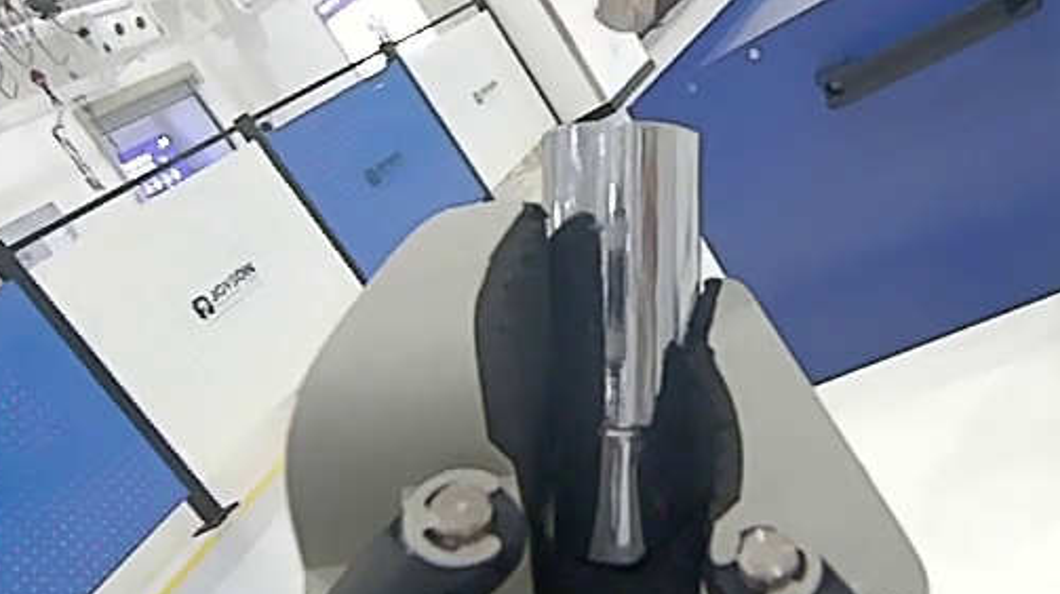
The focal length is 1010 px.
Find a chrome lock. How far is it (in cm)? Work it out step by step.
Position in the image: (622, 205)
Edge pixels: (616, 112), (635, 561)
Apparent size = √((635 - 616)² + (561 - 112)²) = 449 px
True size ≈ 5.3 cm
Distance from the camera = focal length × true size / apparent size = 1010 × 5.3 / 449 = 11.9 cm
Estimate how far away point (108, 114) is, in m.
5.897
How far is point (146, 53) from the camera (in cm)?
604.3
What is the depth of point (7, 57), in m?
5.722
